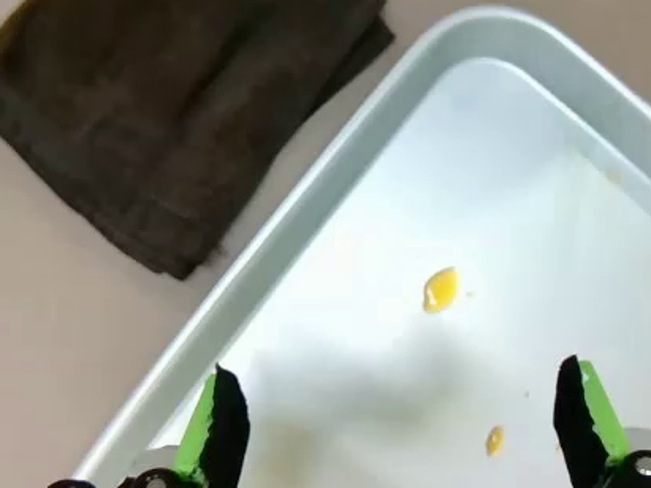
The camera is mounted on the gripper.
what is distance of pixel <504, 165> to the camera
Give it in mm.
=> 261
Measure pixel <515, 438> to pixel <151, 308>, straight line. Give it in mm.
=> 175
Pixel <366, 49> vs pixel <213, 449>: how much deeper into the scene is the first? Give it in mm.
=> 142
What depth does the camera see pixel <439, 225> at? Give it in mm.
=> 256
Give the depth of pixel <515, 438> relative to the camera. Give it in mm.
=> 248
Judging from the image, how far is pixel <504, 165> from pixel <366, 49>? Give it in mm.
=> 86
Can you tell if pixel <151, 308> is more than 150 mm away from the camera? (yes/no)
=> Yes
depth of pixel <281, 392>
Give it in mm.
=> 244
